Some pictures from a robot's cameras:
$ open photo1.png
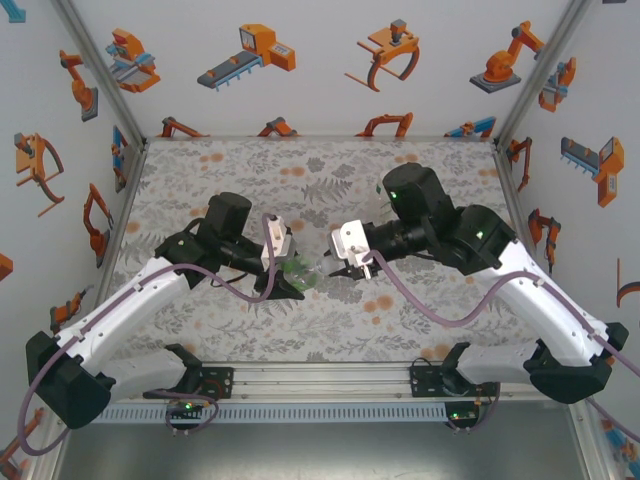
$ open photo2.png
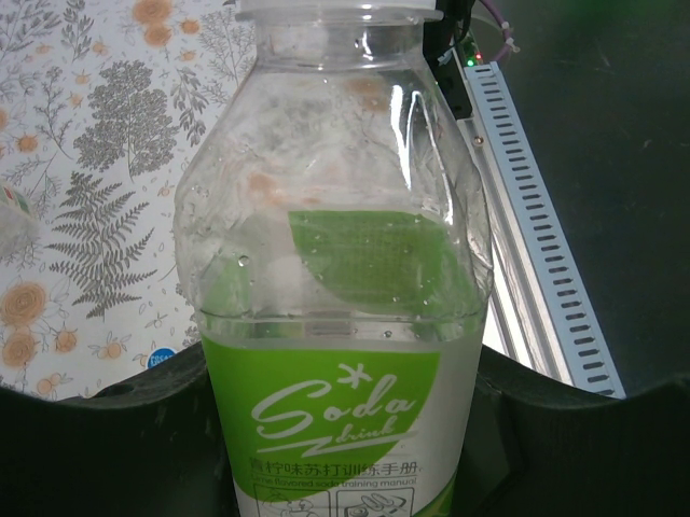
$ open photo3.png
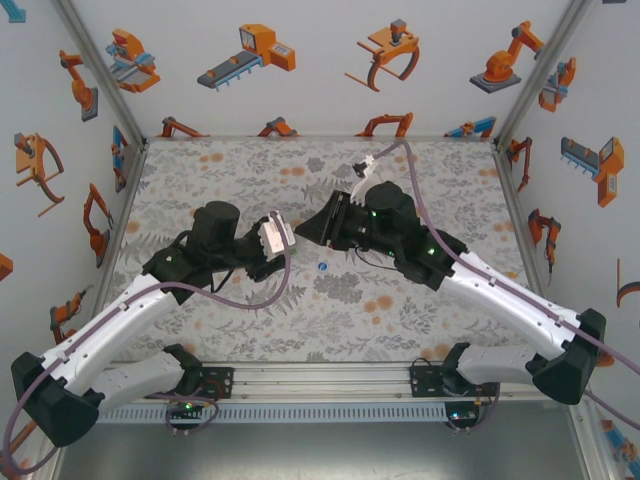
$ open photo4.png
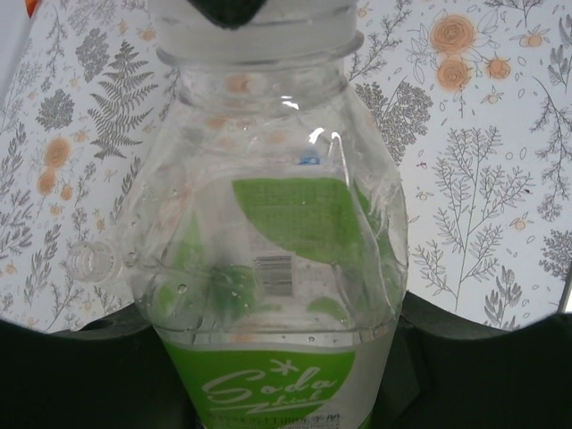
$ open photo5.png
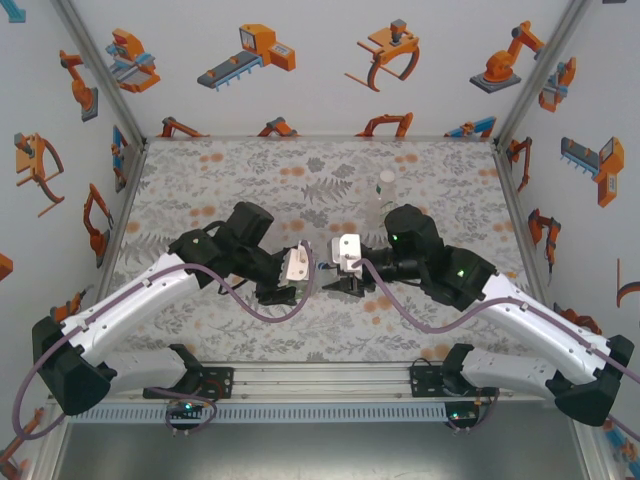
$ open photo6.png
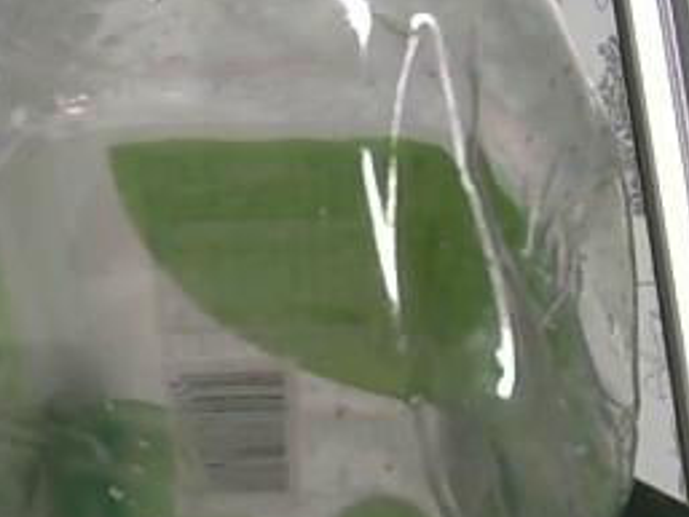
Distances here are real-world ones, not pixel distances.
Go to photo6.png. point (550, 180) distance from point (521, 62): 4 centimeters
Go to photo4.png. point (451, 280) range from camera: 31 centimeters
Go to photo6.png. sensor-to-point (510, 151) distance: 33 centimeters
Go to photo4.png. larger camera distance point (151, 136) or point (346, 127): point (151, 136)
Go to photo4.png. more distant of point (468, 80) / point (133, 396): point (468, 80)
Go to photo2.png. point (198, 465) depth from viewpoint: 8 centimeters
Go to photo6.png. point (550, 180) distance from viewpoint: 33 centimeters
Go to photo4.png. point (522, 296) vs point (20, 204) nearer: point (522, 296)
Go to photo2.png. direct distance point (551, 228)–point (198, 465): 41 centimeters
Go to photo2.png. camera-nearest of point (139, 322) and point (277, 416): point (277, 416)
